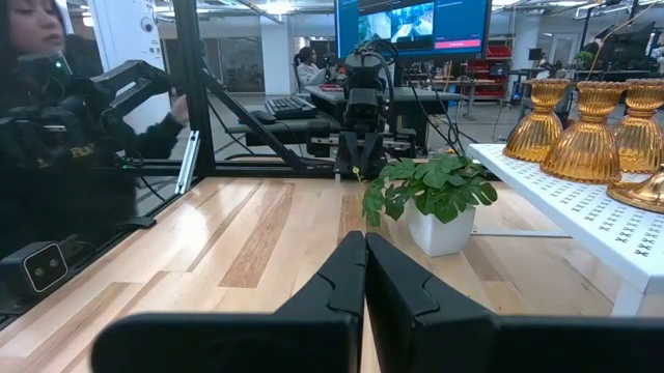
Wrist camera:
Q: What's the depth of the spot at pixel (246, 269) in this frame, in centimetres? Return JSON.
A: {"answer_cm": 42.6}
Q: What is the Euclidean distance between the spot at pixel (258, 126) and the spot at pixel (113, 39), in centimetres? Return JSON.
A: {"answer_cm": 368.5}
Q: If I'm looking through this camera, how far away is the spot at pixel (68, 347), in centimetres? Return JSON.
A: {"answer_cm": 30.7}
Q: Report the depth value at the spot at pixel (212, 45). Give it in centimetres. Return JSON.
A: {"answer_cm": 428.9}
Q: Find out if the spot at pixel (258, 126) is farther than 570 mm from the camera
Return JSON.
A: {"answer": true}
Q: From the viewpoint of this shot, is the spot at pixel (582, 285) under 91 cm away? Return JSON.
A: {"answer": true}
